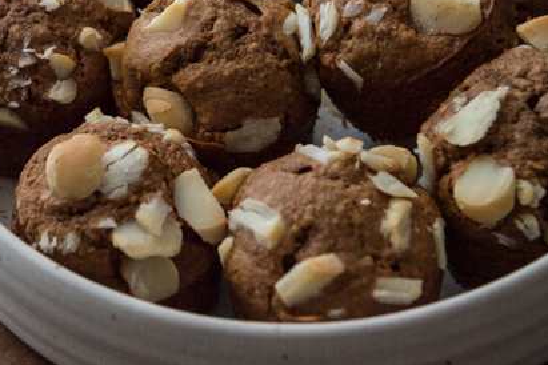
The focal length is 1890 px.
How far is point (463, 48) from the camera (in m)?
0.466
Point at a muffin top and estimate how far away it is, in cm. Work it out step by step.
Location: (334, 236)
Endpoints: (220, 253), (442, 223)
Span in the image = sqrt((442 - 220)^2 + (253 - 223)^2) = 224 px
Real span: about 5.1 cm
Depth = focal length * real span / span in the image = 1890 * 5.1 / 224 = 43.0 cm
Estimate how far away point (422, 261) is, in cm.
43.3
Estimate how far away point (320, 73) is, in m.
0.476
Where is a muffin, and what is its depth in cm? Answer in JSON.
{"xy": [24, 47], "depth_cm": 47.6}
